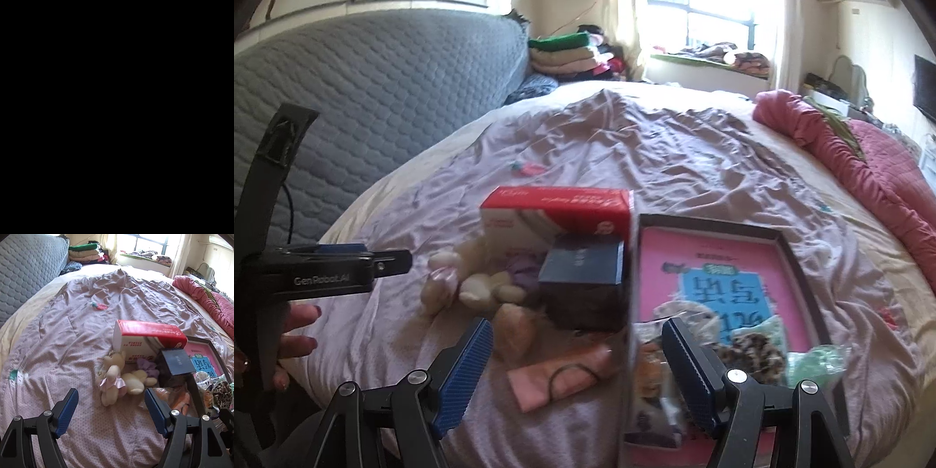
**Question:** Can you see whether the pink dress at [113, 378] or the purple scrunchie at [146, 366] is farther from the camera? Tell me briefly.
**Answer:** The purple scrunchie sits farther back.

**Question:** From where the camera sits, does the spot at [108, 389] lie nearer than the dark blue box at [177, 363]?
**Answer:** yes

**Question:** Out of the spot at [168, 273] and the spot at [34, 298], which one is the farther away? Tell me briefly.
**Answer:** The spot at [168, 273].

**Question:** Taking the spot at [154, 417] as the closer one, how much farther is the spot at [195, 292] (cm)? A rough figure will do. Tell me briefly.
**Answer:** About 73 cm further away.

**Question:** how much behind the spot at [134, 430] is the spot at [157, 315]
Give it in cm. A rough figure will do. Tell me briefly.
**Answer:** Approximately 30 cm.

